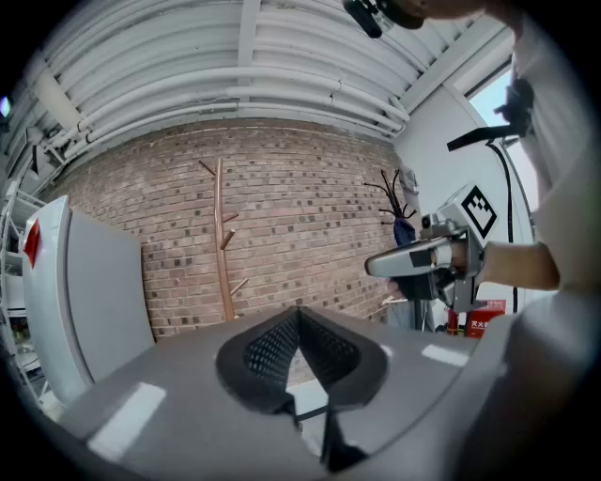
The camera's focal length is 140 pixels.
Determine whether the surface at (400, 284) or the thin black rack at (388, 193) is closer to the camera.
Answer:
The surface at (400, 284).
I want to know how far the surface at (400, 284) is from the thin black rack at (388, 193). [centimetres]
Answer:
98.4 cm.
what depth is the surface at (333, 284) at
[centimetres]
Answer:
92.7 cm.
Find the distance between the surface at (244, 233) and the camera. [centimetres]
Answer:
83.1 cm.
